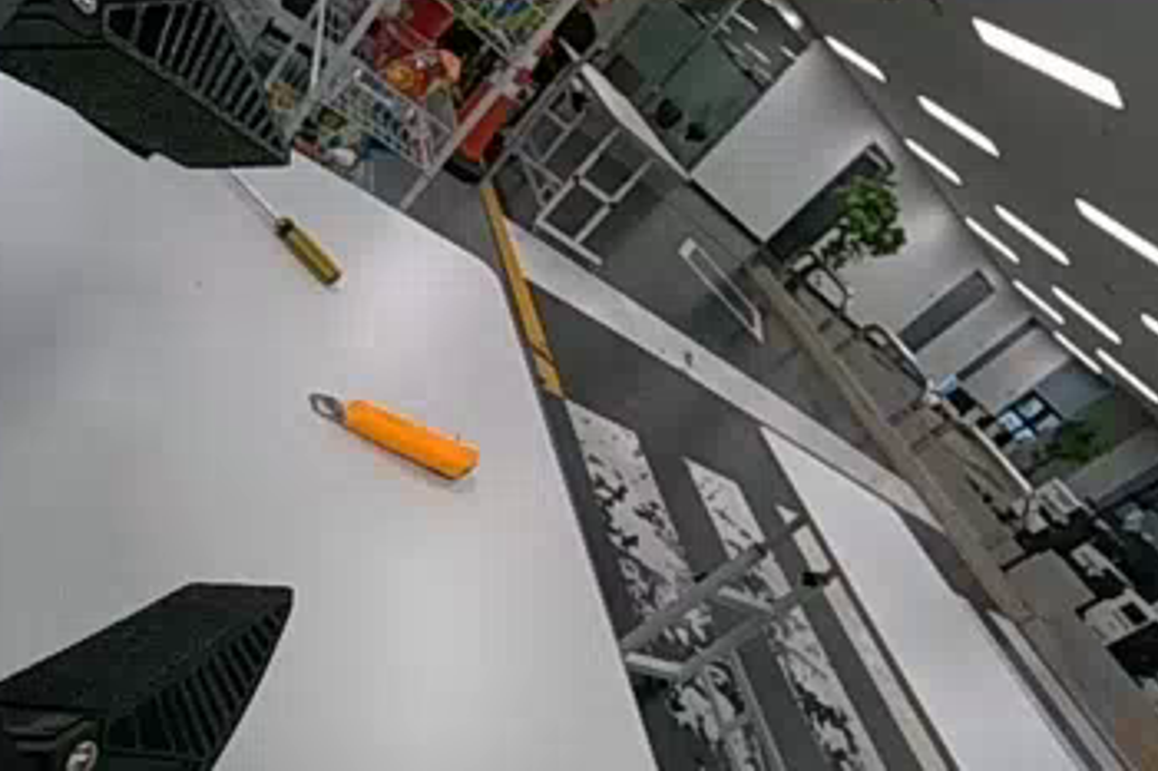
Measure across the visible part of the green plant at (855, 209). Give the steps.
Real size ~ 81.4 cm
Endpoints: (850, 181), (865, 256)
Size in pixels = sqrt((865 - 850)**2 + (256 - 181)**2) = 76 px
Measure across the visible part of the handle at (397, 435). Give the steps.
Real size ~ 11.6 cm
Endpoints: (346, 414), (475, 467)
Size in pixels = sqrt((475 - 346)**2 + (467 - 414)**2) = 139 px
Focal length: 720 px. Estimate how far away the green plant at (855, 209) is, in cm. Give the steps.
Distance from the camera = focal length * real size / size in pixels = 720 * 81.4 / 76 = 771.2 cm
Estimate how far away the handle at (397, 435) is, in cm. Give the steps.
Distance from the camera = focal length * real size / size in pixels = 720 * 11.6 / 139 = 60.1 cm
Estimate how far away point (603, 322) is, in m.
3.57
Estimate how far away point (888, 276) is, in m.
8.04
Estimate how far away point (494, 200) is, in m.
3.65
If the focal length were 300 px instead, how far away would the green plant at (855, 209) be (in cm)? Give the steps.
Distance from the camera = focal length * real size / size in pixels = 300 * 81.4 / 76 = 321.3 cm
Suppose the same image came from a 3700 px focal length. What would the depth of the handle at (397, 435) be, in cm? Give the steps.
Distance from the camera = focal length * real size / size in pixels = 3700 * 11.6 / 139 = 308.8 cm
